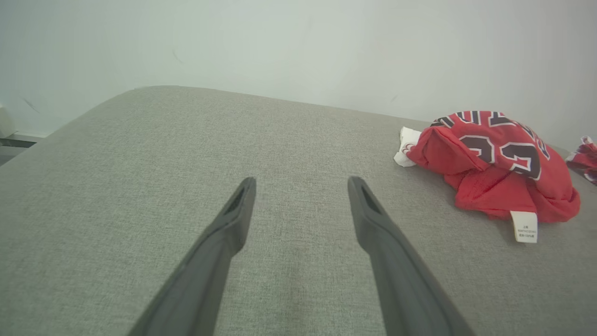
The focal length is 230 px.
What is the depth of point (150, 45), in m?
0.528
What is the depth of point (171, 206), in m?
0.204
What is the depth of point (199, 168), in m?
0.242
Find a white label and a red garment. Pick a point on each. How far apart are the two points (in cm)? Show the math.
White label: pixel (523, 218), depth ≈ 22.2 cm
Red garment: pixel (506, 173), depth ≈ 23.0 cm
Gap across the image ≈ 4.8 cm
Depth gap = 23.0 − 22.2 = 0.8 cm
Distance = √(gap across the image² + depth gap²) = √(4.8² + 0.8²) = 4.9 cm
